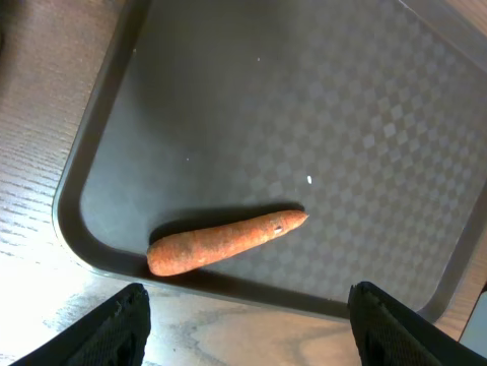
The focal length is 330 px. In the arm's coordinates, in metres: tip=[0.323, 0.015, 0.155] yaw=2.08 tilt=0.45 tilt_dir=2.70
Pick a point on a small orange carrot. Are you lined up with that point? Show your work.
Small orange carrot: at (187, 250)
Going straight down, the gripper lands at: (165, 187)
Error right in the picture ≈ 0.009 m
Error up in the picture ≈ -0.041 m
Picture right, in the arm's axes = (cos(yaw), sin(yaw)) = (cos(2.08), sin(2.08)) = (-0.487, 0.873)
Picture up, in the arm's axes = (-sin(yaw), cos(yaw)) = (-0.873, -0.487)
Move = error right × picture right + error up × picture up = 0.009 × (-0.487, 0.873) + (-0.041) × (-0.873, -0.487) = (0.031, 0.028) m
Target = tip + move = (0.323, 0.015) + (0.031, 0.028) = (0.354, 0.043) m
Length of the move = √(0.031² + 0.028²) = 0.042 m
Lined up (within 0.02 m)? 0.042 ≥ 0.02, so no
